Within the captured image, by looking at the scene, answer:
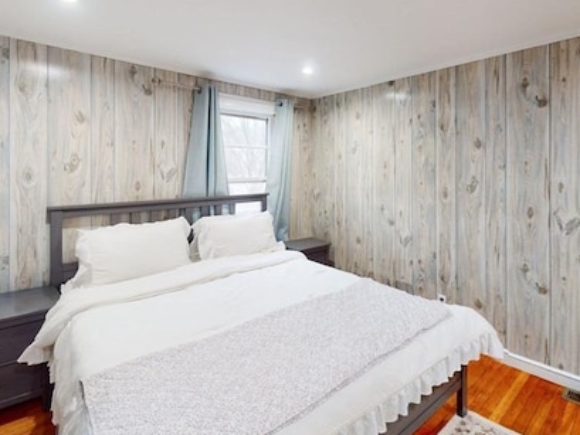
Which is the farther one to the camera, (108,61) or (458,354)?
(108,61)

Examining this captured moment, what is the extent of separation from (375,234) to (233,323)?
2.06 m

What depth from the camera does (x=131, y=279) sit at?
8.69 ft

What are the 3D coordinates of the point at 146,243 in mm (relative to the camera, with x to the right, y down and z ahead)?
(-967, 176, 2794)

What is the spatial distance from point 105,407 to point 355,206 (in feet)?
9.56

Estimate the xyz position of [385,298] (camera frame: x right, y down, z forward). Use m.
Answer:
(0.57, 0.48, 2.16)

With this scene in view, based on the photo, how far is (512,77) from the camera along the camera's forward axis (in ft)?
8.07

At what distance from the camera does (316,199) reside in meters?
4.32

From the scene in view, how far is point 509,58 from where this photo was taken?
247 centimetres

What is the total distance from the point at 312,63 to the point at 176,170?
1.47 m

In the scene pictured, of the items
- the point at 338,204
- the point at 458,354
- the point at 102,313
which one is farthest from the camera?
the point at 338,204

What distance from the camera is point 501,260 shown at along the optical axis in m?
2.60

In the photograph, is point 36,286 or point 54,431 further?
point 36,286

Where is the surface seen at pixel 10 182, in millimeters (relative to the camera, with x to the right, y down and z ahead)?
(-1787, -234, 2749)

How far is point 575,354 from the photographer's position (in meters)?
2.24

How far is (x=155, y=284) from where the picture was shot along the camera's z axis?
2503 millimetres

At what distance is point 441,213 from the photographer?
9.83 feet

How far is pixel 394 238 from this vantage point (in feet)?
11.3

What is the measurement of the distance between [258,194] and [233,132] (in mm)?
659

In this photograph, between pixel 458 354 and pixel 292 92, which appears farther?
pixel 292 92

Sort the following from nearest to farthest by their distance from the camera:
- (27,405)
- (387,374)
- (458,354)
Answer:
(387,374), (458,354), (27,405)

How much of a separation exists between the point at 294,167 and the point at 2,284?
2596mm

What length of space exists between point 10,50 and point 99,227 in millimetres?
1263
